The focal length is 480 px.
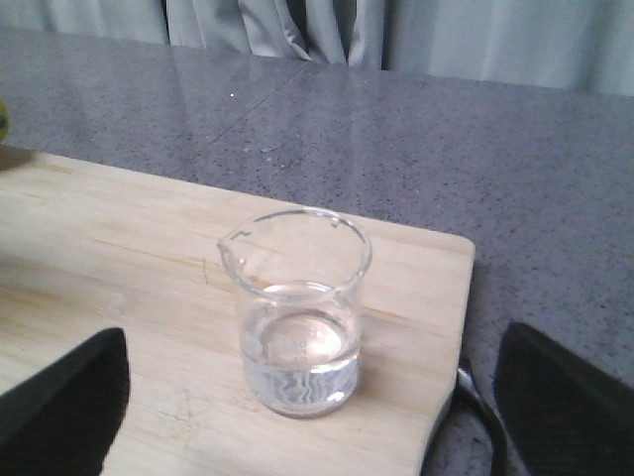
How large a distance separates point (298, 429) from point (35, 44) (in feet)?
2.209

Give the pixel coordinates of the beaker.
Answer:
(298, 312)

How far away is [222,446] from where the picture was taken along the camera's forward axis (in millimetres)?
166

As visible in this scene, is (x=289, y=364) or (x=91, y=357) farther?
(x=289, y=364)

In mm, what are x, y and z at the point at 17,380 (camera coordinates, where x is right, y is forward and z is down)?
(-116, 188, 59)

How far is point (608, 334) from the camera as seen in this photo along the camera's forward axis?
23.2cm

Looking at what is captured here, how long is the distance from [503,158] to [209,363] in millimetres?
288

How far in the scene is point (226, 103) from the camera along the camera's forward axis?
478 millimetres

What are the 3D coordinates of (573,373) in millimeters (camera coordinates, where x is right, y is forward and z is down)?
(47, 90, 27)

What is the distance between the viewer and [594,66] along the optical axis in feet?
1.652

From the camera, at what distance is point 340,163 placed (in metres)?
0.377

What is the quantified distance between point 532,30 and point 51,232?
0.473 meters

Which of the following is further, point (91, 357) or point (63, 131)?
point (63, 131)

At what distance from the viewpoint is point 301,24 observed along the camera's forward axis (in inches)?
22.87

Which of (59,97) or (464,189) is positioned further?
(59,97)

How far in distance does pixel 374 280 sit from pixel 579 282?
0.116 metres

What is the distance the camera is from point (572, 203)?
32.8 centimetres

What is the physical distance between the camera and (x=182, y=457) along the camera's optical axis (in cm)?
16.2
